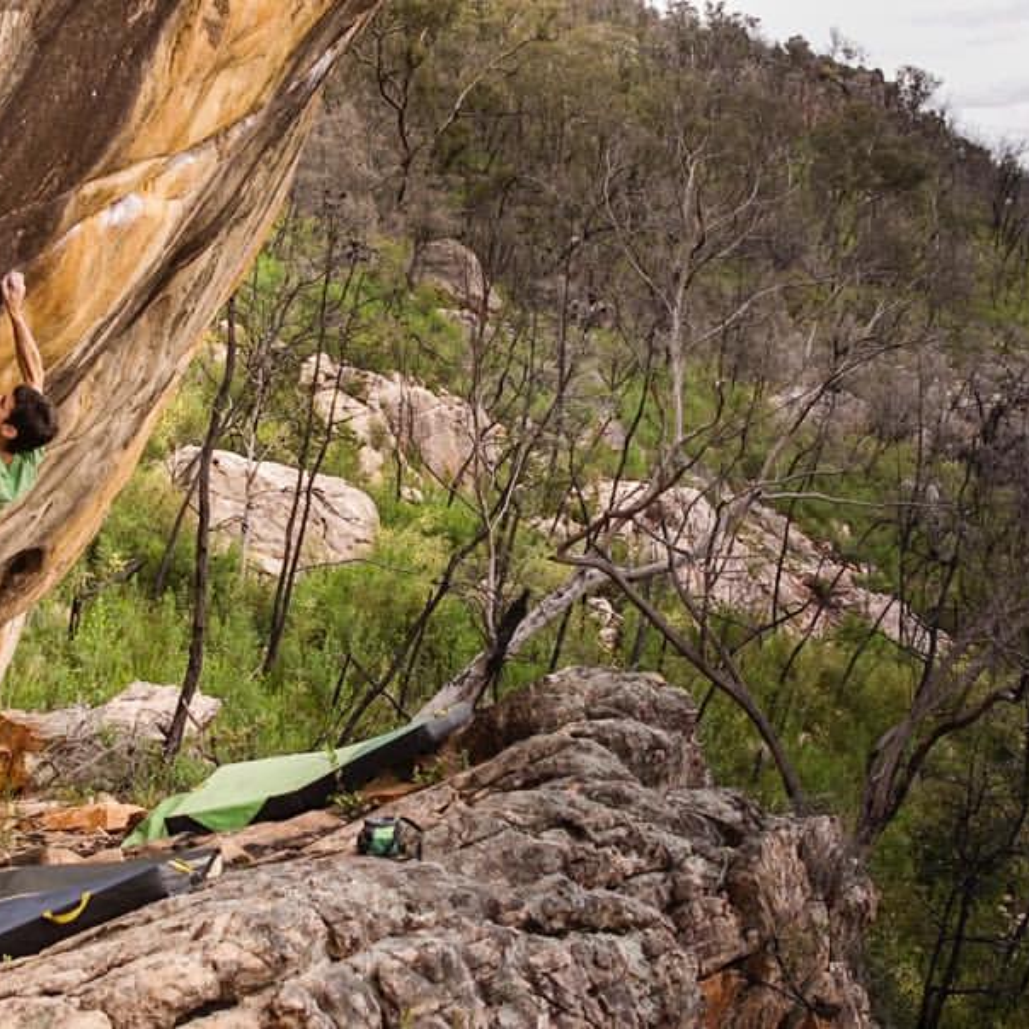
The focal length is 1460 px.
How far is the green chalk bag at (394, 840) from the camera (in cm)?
568.4
